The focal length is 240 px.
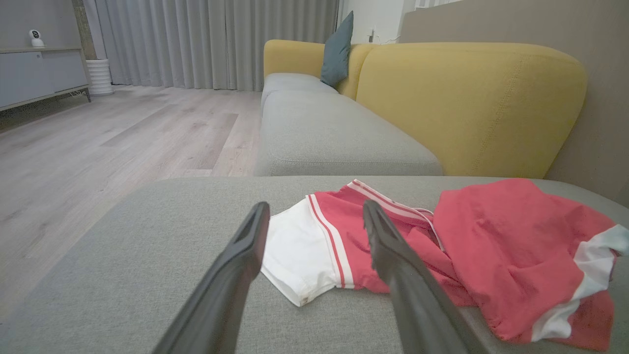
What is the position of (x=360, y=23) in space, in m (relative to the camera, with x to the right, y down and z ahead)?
(0.464, -1.640, 2.359)

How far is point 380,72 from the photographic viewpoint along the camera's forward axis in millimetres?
1277

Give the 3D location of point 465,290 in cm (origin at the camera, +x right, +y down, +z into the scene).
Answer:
(15.6, 10.7, 24.4)

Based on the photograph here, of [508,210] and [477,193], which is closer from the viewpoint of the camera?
[508,210]

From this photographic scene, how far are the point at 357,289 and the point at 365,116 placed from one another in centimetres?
92.1

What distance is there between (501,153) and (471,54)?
319mm

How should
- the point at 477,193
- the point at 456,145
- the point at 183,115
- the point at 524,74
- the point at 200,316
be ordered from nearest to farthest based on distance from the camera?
the point at 200,316 < the point at 477,193 < the point at 524,74 < the point at 456,145 < the point at 183,115

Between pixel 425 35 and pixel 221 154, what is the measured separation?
1.400 metres

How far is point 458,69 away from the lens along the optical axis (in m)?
0.735

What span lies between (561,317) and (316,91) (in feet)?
5.216

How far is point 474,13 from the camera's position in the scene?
102.3 cm

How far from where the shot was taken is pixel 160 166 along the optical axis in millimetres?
1240

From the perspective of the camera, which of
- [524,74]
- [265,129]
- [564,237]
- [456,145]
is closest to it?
[564,237]

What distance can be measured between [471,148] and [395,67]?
2.050 feet

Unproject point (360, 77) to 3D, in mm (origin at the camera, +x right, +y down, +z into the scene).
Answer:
(301, -712, 1546)

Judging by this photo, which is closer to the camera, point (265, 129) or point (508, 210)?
point (508, 210)

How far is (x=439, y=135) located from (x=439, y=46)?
365 mm

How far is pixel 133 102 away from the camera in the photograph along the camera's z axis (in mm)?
2374

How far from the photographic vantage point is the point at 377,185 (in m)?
0.468

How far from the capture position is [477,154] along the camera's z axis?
0.685 meters

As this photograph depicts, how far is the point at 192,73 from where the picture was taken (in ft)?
10.674

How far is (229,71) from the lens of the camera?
131.09 inches

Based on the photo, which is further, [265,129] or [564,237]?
[265,129]
